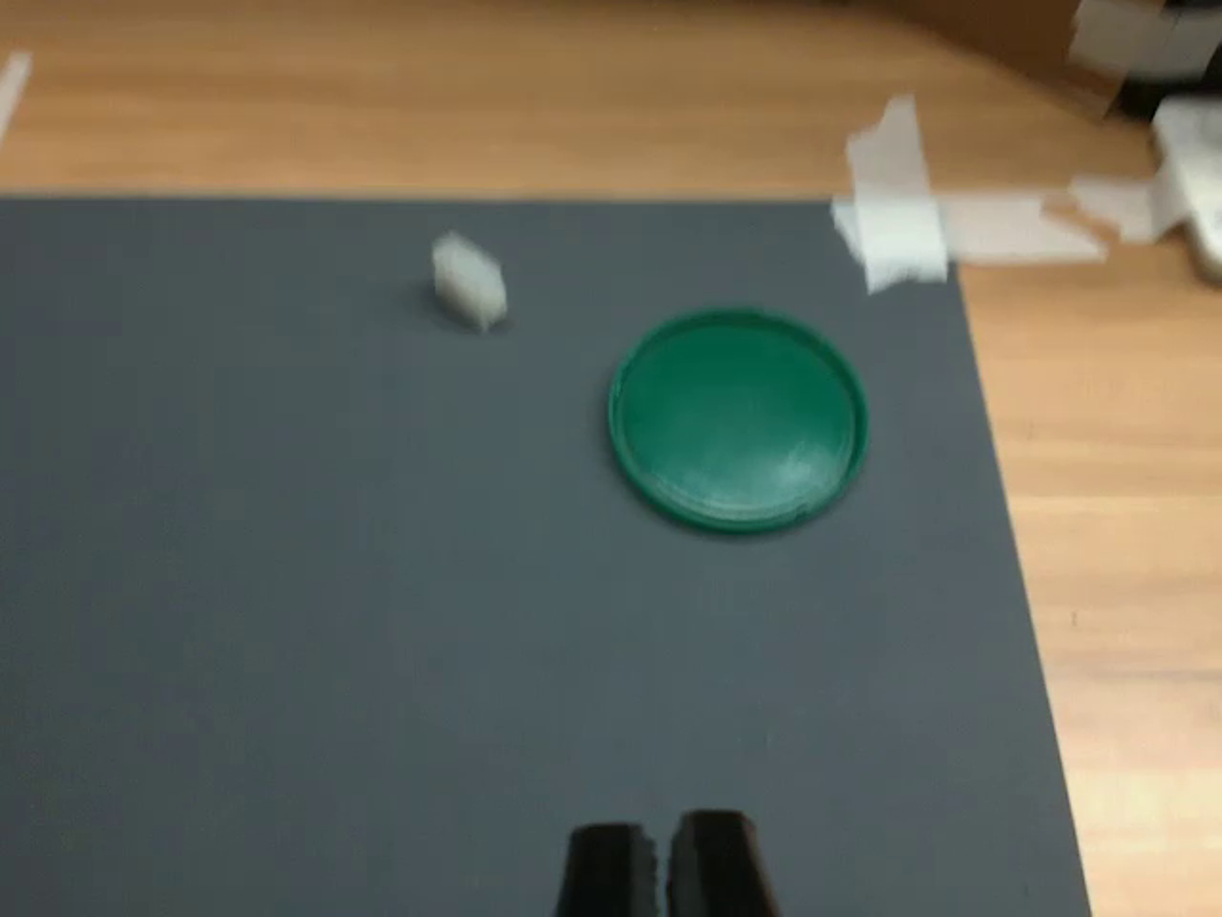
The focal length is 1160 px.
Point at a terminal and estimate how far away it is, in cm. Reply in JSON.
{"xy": [468, 283], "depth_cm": 39.7}
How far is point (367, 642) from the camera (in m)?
0.349
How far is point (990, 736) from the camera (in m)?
0.342
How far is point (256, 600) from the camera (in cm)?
35.4
